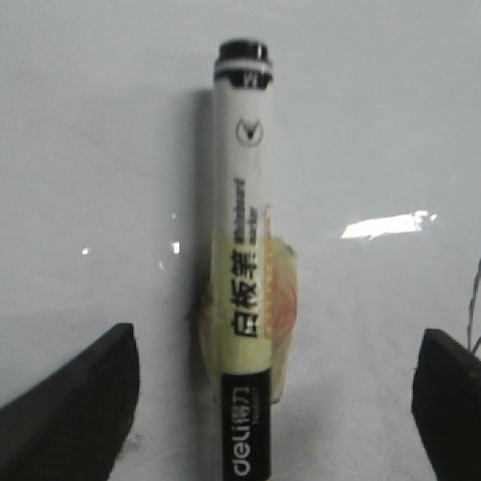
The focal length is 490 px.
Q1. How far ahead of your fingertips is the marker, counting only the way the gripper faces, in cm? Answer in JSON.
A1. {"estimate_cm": 1.0}

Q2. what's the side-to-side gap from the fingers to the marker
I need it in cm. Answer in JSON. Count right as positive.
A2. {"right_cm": -0.9}

